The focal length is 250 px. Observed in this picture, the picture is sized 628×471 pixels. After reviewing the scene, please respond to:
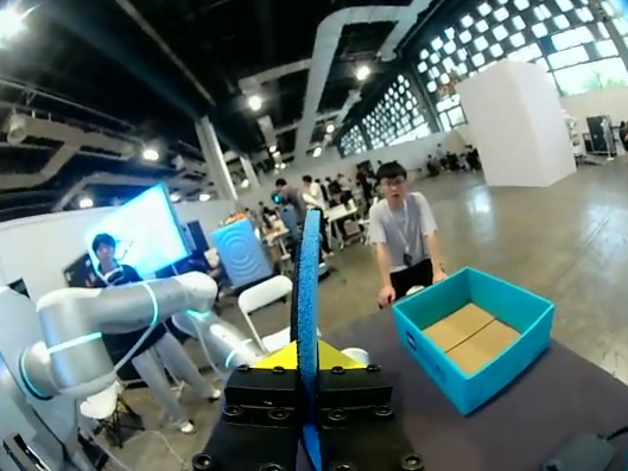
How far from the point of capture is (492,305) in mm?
600

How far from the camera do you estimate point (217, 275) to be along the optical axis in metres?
3.681

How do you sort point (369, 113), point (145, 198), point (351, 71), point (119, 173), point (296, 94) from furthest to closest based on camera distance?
point (369, 113)
point (296, 94)
point (351, 71)
point (119, 173)
point (145, 198)

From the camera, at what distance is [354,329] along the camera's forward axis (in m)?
0.889

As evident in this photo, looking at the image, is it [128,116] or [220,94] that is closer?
[128,116]

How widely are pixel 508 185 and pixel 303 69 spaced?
5.488 meters

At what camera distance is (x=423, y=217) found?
1.555 metres

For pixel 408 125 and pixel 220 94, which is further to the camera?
pixel 408 125

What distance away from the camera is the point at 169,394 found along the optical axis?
55.68 inches

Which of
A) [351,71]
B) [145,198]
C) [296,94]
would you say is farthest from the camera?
[296,94]

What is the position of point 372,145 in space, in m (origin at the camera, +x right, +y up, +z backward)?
(1.715, 2.678, -6.930)

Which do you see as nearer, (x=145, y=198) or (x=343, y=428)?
(x=343, y=428)

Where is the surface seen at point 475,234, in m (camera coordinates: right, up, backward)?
(2.290, 0.049, -3.024)

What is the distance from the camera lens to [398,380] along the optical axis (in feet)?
1.834

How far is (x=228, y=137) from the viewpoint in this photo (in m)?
6.495

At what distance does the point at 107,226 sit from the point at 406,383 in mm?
2406

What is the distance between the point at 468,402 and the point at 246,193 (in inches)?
268.79

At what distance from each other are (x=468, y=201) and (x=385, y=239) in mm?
4010

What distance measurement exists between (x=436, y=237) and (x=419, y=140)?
6.066m

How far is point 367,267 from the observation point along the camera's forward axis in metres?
3.514

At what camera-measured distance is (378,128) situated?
22.478ft

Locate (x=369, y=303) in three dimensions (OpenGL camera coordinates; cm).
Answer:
(59.4, -71.2, -253.8)

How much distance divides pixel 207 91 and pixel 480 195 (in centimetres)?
659.9
